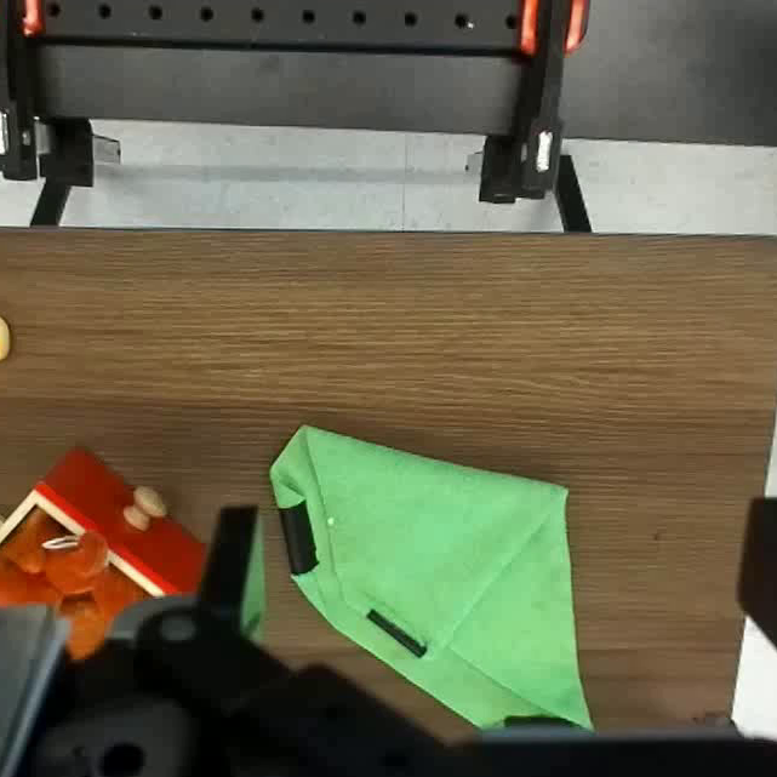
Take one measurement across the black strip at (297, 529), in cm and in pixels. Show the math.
True size ≈ 4.7 cm
Endpoints: (293, 507), (305, 572)
Size in pixels = √((305 - 293)² + (572 - 507)²) = 66 px
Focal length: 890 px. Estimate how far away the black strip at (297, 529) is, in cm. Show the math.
Depth = focal length × true size / size in pixels = 890 × 4.7 / 66 = 63.4 cm
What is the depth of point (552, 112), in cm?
52.5
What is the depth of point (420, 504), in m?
0.59
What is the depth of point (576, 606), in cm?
61.9
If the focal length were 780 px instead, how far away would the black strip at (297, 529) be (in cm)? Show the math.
Depth = focal length × true size / size in pixels = 780 × 4.7 / 66 = 55.5 cm
